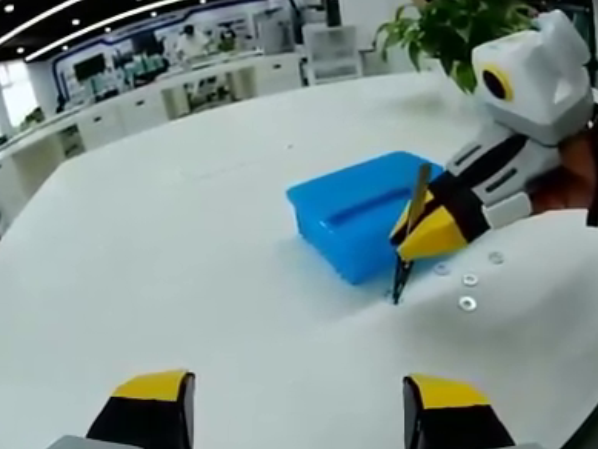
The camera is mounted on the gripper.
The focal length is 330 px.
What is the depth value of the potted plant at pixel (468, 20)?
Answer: approximately 500 millimeters
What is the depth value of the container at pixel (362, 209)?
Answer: approximately 379 millimeters
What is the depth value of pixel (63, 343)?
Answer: approximately 258 millimeters
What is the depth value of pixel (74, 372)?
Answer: approximately 227 millimeters
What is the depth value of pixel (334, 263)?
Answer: approximately 294 millimeters
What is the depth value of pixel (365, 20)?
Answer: approximately 2879 millimeters
